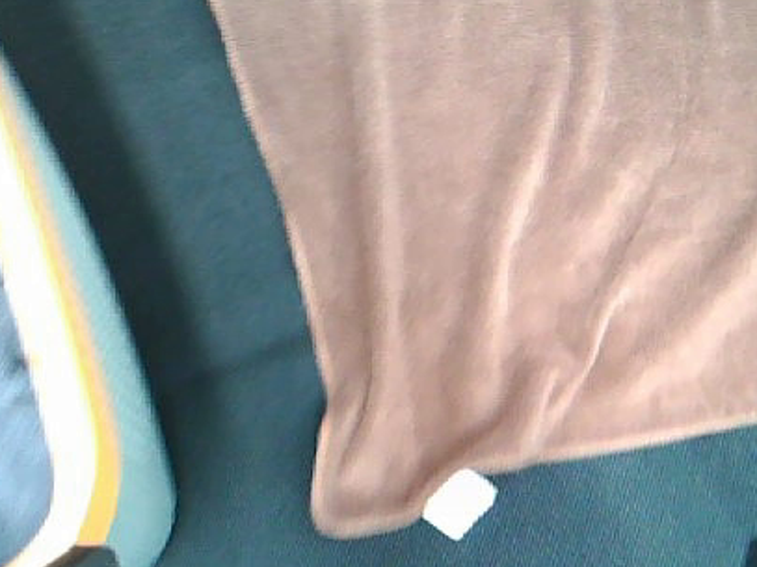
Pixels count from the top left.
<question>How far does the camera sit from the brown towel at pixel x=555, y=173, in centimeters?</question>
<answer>50.3 cm.</answer>
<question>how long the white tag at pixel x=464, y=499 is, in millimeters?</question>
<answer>34 mm.</answer>
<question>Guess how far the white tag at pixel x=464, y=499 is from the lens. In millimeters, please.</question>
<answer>458 mm.</answer>
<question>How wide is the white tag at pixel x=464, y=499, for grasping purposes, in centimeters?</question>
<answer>2.3 cm.</answer>
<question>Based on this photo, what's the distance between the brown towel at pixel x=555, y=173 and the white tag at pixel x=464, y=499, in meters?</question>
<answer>0.185 m.</answer>
